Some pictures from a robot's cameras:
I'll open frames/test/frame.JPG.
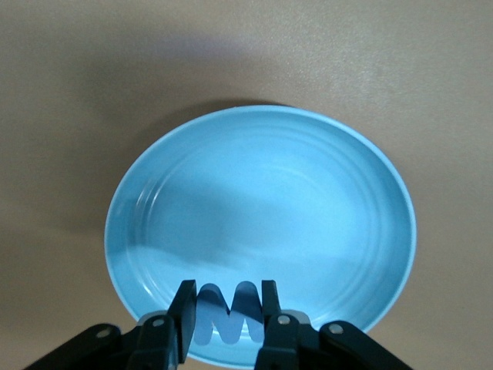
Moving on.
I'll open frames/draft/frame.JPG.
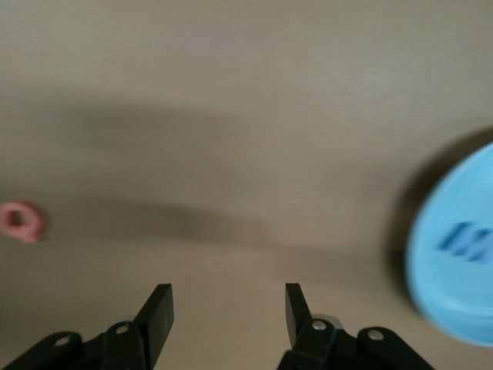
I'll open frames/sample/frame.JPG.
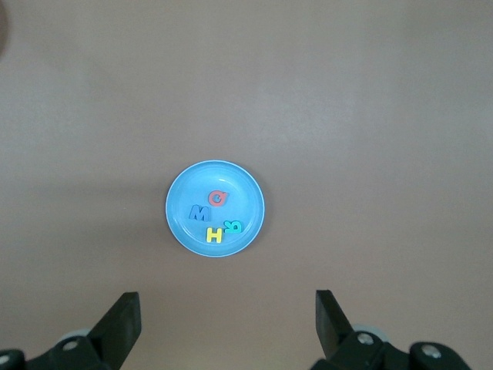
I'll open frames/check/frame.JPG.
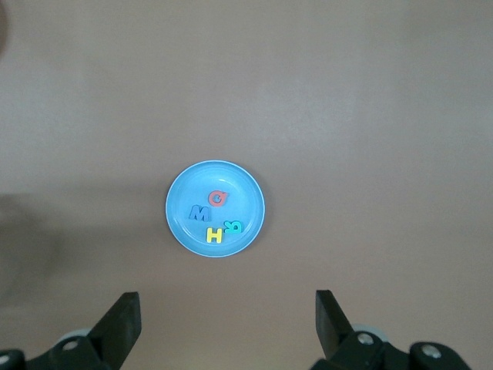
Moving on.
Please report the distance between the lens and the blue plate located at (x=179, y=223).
approx. 607 mm

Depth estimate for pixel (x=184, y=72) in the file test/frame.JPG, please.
approx. 167 mm

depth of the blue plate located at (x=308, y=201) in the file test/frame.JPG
approx. 192 mm

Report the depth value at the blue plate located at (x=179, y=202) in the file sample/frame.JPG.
approx. 605 mm

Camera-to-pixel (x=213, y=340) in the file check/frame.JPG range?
approx. 656 mm

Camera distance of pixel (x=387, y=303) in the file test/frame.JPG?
approx. 198 mm

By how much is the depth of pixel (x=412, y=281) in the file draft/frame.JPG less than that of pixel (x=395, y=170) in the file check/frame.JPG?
364 mm

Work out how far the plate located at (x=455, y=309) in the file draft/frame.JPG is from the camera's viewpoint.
approx. 268 mm

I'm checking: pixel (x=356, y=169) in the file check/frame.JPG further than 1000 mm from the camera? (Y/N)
N

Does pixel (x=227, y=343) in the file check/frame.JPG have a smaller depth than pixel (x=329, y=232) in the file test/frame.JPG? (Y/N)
N

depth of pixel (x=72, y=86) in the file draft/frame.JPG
approx. 224 mm

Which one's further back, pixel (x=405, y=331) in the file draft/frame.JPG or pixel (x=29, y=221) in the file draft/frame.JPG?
pixel (x=405, y=331) in the file draft/frame.JPG

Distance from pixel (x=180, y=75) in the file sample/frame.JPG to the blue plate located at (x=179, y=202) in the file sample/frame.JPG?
approx. 252 mm

